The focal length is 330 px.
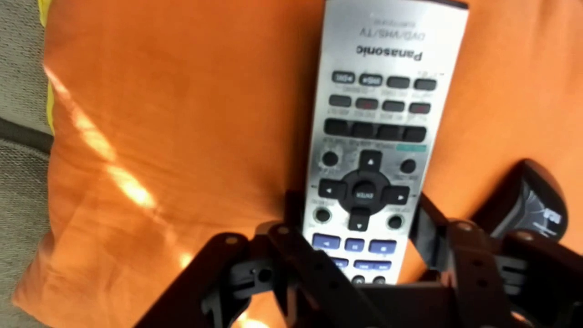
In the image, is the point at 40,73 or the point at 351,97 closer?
the point at 351,97

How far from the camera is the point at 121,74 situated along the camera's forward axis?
0.145 metres

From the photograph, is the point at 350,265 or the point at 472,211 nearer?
the point at 350,265

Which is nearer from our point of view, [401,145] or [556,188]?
[401,145]

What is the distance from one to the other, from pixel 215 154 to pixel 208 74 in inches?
1.39

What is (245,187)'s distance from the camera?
0.157 metres

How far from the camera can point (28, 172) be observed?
13.92 inches

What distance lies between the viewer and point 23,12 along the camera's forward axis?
11.77 inches

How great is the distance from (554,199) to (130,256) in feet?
0.729

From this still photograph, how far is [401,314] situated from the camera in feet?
0.280

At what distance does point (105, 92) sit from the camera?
14.7 cm

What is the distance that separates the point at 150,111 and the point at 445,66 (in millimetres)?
123

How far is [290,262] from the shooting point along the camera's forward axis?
99mm

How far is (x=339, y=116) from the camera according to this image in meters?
0.128

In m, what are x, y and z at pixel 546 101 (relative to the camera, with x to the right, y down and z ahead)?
(0.130, -0.033, 0.172)

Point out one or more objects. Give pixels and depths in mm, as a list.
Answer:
- silver remote (376, 141): 131 mm

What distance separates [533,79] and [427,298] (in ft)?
0.453

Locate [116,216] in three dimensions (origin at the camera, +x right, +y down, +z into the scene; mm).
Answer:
(-89, 25, 167)
